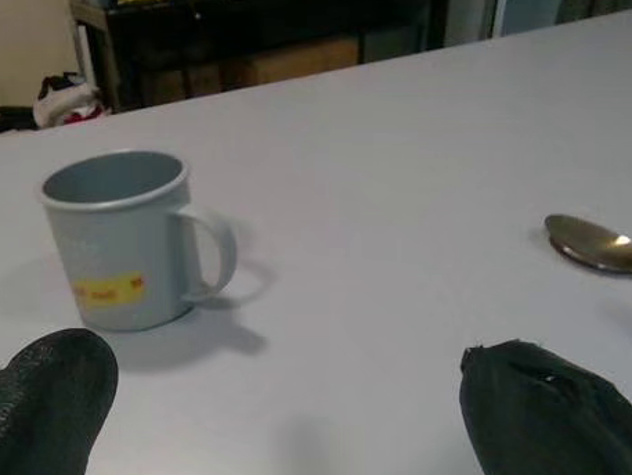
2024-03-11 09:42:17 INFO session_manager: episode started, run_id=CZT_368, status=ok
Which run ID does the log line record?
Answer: The run ID in the log is CZT_368.
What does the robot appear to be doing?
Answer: Probably getting ready to pick up tableware.
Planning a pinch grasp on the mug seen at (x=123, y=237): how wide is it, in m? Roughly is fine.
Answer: 0.08 m
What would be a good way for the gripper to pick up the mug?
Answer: Grip it by the handle or around the body and keep it upright as it lifts.
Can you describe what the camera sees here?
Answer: A pale mug with a yellow label stands on a white tabletop, and the bowl of a metal spoon shows at the right edge. Two dark gripper fingers reach in from the bottom corners. Behind the table there is a dark piece of furniture and some cloth-like clutter.
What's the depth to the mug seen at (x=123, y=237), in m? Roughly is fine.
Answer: 0.27 m
